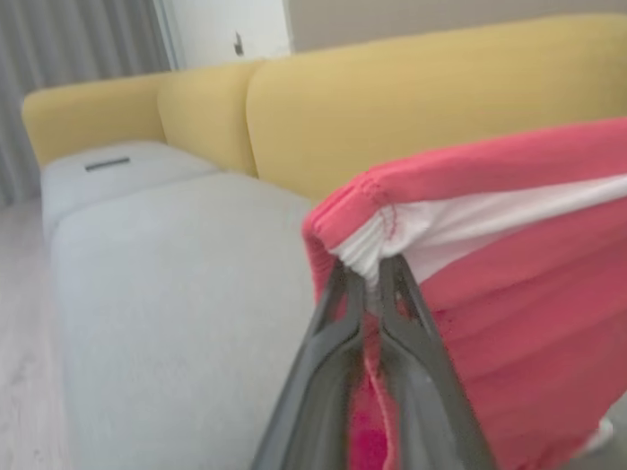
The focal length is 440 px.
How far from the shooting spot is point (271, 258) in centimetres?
72.0

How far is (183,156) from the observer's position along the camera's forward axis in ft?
5.839

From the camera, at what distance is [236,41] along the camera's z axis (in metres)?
2.098

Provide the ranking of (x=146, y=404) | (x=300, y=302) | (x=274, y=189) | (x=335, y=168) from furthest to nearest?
(x=274, y=189) → (x=335, y=168) → (x=300, y=302) → (x=146, y=404)

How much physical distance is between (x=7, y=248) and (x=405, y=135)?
2178 mm

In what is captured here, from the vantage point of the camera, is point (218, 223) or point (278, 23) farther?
point (278, 23)

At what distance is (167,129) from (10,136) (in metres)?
1.326

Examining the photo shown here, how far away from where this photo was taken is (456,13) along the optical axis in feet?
3.192

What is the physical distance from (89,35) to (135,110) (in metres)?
1.056

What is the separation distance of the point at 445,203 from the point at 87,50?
3565 millimetres

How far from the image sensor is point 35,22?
2.898m

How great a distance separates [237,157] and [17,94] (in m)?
2.224

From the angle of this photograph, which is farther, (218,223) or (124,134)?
(124,134)

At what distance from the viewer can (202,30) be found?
244.5 centimetres

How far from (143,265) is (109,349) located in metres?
0.220

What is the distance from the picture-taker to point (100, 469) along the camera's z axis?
43.4cm

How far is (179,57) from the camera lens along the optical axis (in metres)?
3.019

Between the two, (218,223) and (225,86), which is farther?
(225,86)

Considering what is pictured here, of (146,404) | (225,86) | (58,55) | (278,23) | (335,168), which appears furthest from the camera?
(58,55)

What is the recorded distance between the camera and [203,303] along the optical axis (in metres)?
0.618

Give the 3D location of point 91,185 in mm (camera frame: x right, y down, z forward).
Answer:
(-699, -159, 1472)

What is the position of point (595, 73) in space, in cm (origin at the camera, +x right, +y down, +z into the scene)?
(34.1, -19.8, 48.8)

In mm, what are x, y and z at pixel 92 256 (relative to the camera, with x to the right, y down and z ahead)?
(-420, 40, 894)
